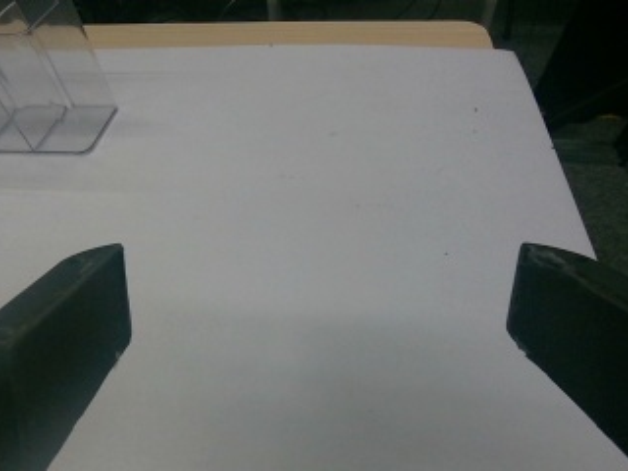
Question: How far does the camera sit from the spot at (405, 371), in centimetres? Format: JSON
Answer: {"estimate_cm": 18.9}

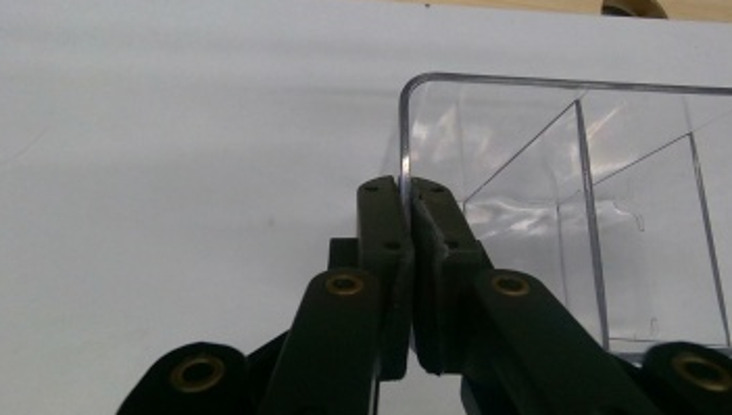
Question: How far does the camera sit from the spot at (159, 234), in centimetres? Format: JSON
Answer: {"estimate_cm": 17.9}

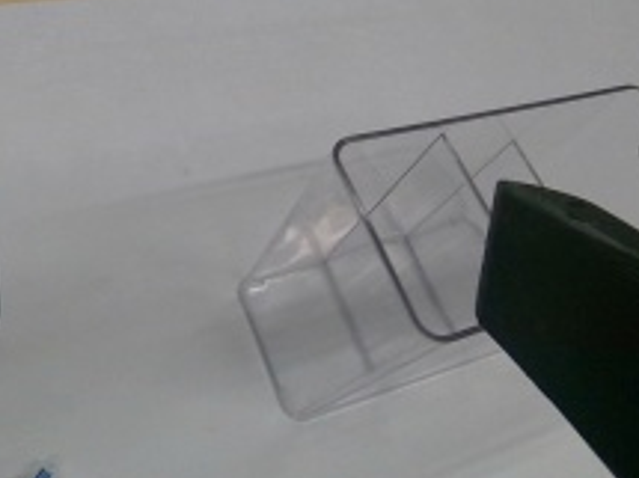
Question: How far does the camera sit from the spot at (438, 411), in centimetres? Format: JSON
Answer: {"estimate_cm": 27.4}

